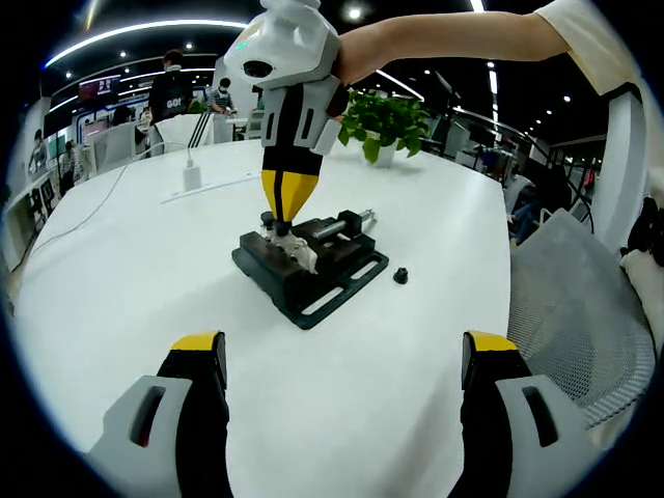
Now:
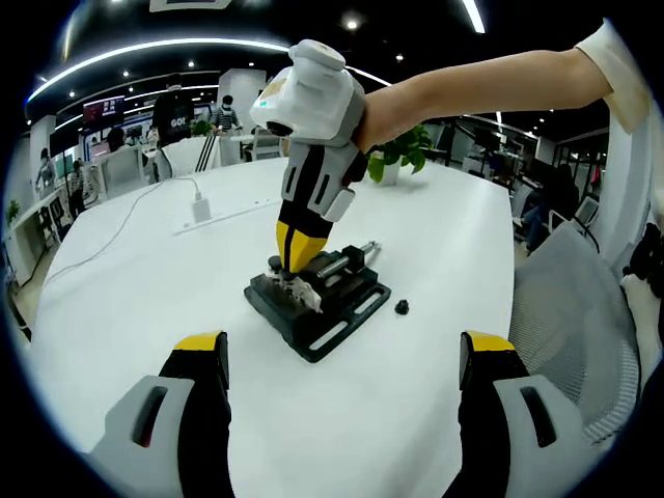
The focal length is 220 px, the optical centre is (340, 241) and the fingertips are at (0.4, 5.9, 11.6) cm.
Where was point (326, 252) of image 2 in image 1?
[319, 219]
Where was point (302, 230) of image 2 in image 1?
[291, 170]
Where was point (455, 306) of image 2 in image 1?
[454, 282]
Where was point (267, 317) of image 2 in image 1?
[256, 280]
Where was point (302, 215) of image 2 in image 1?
[289, 156]
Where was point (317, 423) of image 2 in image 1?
[311, 400]
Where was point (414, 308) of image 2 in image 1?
[414, 278]
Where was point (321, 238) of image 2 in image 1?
[312, 175]
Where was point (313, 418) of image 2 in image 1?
[306, 393]
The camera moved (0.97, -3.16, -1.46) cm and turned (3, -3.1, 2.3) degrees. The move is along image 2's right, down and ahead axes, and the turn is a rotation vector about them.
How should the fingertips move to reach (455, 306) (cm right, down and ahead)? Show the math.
Match in image 1: (454, 282)
Lens distortion: too large to triangulate
Depth ≈ 27.3 cm
Right of the camera ≈ 16.4 cm
Down from the camera ≈ 9.3 cm
Offset = (right, down, depth) - fingertips = (16.4, 9.3, 27.3) - (0.4, 5.9, 11.6) = (16.0, 3.4, 15.7) cm
If I closed now, would that point be between the fingertips? no
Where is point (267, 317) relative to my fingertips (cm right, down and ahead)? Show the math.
Match in image 1: (256, 280)
Lens distortion: too large to triangulate
Depth ≈ 22.5 cm
Right of the camera ≈ -8.2 cm
Down from the camera ≈ 8.6 cm
Offset = (right, down, depth) - fingertips = (-8.2, 8.6, 22.5) - (0.4, 5.9, 11.6) = (-8.6, 2.7, 10.9) cm
If I closed now, would that point be between the fingertips? no
